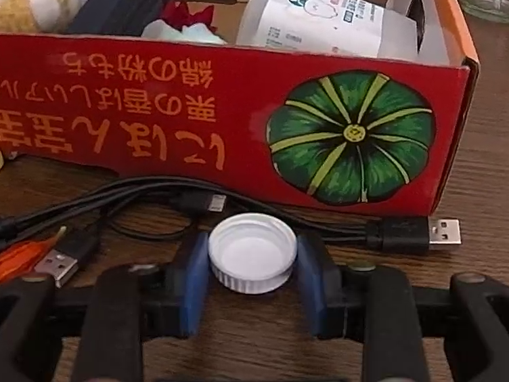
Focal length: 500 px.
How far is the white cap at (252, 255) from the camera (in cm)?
15.6
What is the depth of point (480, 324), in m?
0.070
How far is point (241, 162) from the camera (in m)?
0.192
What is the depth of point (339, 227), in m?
0.186
